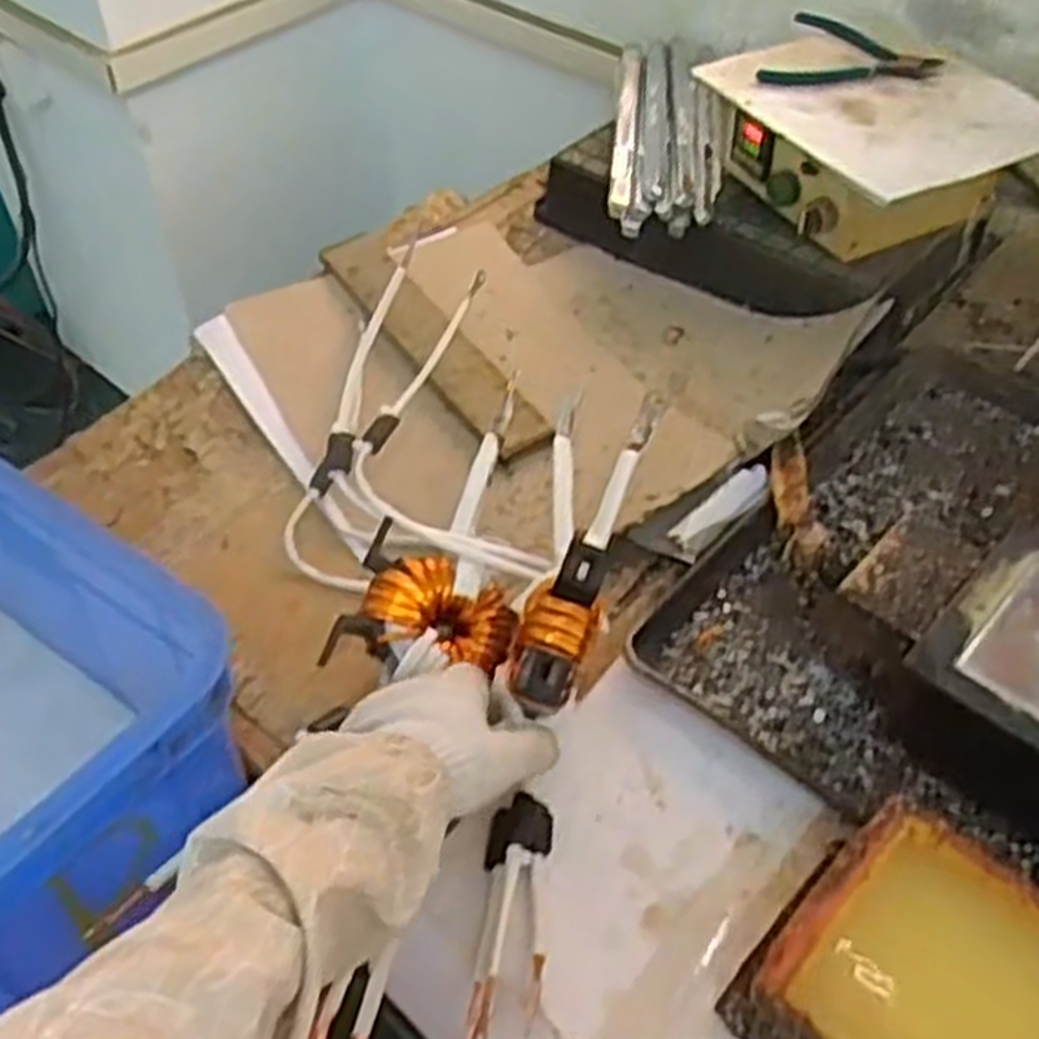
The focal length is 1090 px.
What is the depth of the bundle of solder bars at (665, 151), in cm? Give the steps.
Edge pixels: (684, 42), (669, 233)
Actual span parallel to the image plane ≈ 17.8 cm
Apparent span = √((684 − 669)² + (233 − 42)²) = 192 px
Distance = focal length × actual span ÷ apparent span = 1090 × 17.8 ÷ 192 = 101.1 cm
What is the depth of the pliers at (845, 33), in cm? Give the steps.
Edge pixels: (757, 70), (945, 63)
Actual span parallel to the image plane ≈ 15.8 cm
Apparent span = √((945 − 757)² + (70 − 63)²) = 188 px
Distance = focal length × actual span ÷ apparent span = 1090 × 15.8 ÷ 188 = 91.6 cm
